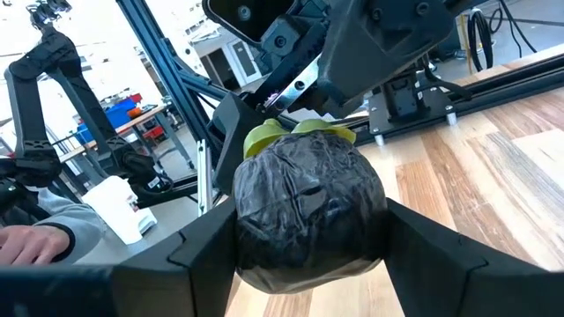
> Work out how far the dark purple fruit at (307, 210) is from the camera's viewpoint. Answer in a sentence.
The dark purple fruit at (307, 210) sits 77 millimetres from the camera.
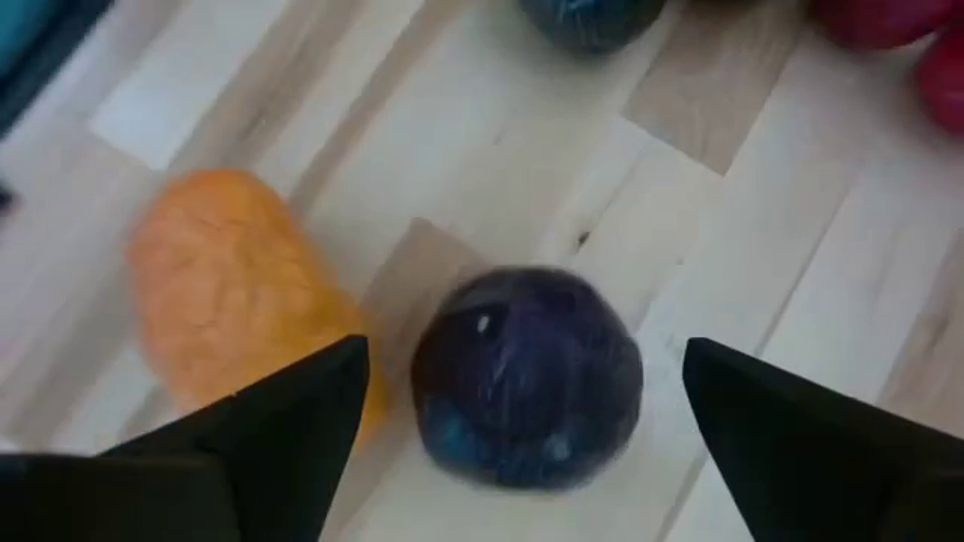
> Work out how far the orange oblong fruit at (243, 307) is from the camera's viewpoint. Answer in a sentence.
The orange oblong fruit at (243, 307) sits 120 millimetres from the camera.
